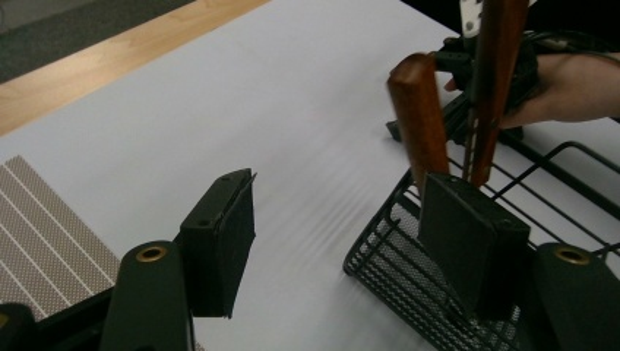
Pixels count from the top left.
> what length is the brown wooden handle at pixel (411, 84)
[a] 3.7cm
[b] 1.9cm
[a]
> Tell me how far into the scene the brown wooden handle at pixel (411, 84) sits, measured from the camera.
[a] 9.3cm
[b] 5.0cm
[a]
